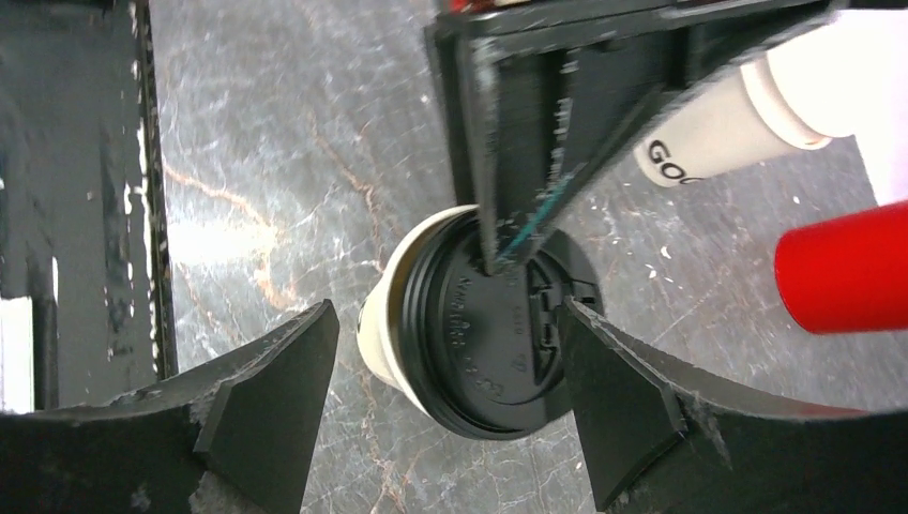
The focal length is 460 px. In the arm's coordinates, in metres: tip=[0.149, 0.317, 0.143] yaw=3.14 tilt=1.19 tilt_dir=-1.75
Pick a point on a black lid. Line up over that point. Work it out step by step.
Black lid: pixel (478, 343)
Going straight down, the gripper lands at: (438, 313)
Offset right in the image ~ 0.015 m
Offset up in the image ~ -0.010 m
Image right, in the arm's axes = (cos(yaw), sin(yaw)) = (cos(3.14), sin(3.14)) = (-1.000, 0.002)
Image up, in the arm's axes = (-sin(yaw), cos(yaw)) = (-0.002, -1.000)
Move = offset right * image right + offset up * image up = 0.015 * (-1.000, 0.002) + (-0.010) * (-0.002, -1.000) = (-0.015, 0.010) m
New position = tip + move = (0.149, 0.317) + (-0.015, 0.010) = (0.134, 0.327) m
Length of the move = sqrt((-0.015)**2 + 0.010**2) = 0.018 m
Lined up before moving (within 0.02 m)? 0.018 < 0.02, so yes
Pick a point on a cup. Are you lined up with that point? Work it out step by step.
Cup: pixel (776, 109)
Going straight down, the gripper lands at: (438, 313)
Offset right in the image ~ 0.220 m
Offset up in the image ~ 0.135 m
Image right, in the arm's axes = (cos(yaw), sin(yaw)) = (cos(3.14), sin(3.14)) = (-1.000, 0.002)
Image up, in the arm's axes = (-sin(yaw), cos(yaw)) = (-0.002, -1.000)
Move = offset right * image right + offset up * image up = 0.220 * (-1.000, 0.002) + 0.135 * (-0.002, -1.000) = (-0.220, -0.135) m
New position = tip + move = (0.149, 0.317) + (-0.220, -0.135) = (-0.071, 0.182) m
Length of the move = sqrt((-0.220)**2 + (-0.135)**2) = 0.258 m
Lined up (within 0.02 m)? 0.258 >= 0.02, so no
